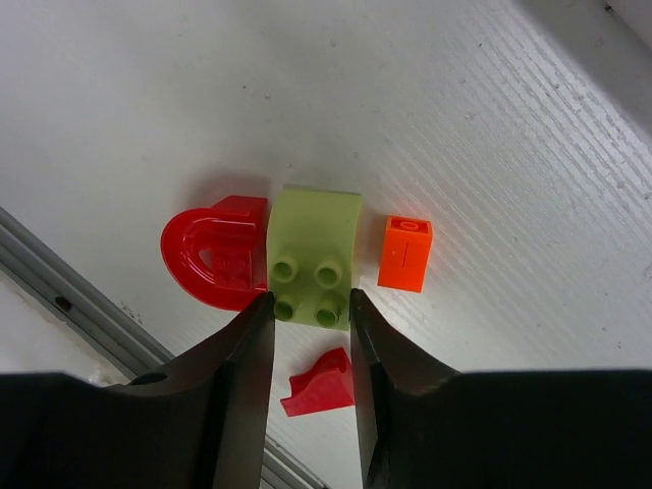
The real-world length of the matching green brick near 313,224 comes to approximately 1.9 inches.
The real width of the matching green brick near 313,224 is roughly 1.2 inches.
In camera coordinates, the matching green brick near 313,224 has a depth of 5.3 inches.
